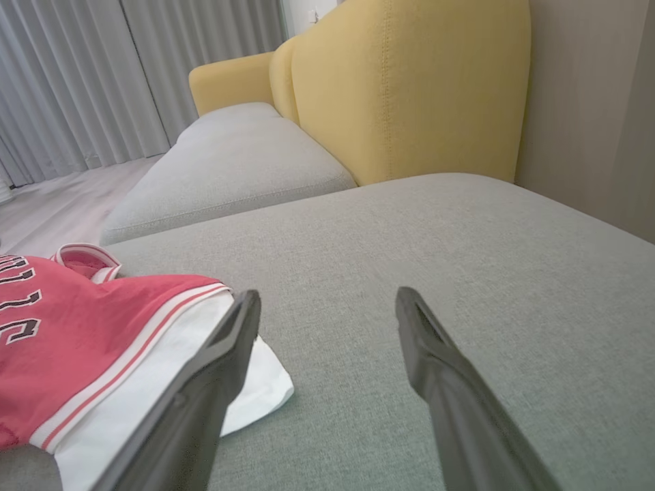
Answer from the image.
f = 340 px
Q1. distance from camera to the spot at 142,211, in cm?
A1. 69.1 cm.

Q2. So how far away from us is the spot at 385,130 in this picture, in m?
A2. I'd estimate 0.650 m.

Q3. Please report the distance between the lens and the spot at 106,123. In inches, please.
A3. The camera is 133.9 in from the spot at 106,123.

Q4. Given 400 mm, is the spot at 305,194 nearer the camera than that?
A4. no

